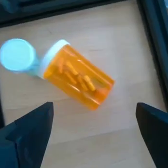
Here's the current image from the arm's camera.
Q1. tool tip to the orange bottle near (75,80), distance please
Measure in centimetres. A rough figure will do.
A1. 6 centimetres.

